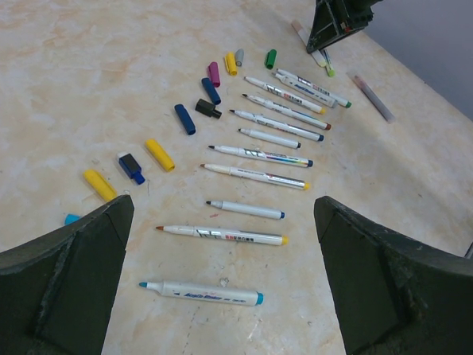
Prompt: Identify the one nearer the gripper fingertips: the grey cap near (238, 56) or the yellow cap near (153, 147).
Response: The yellow cap.

Prompt: The distance from the gripper fingertips to the magenta cap near (214, 68) is what?
Response: Around 334 millimeters.

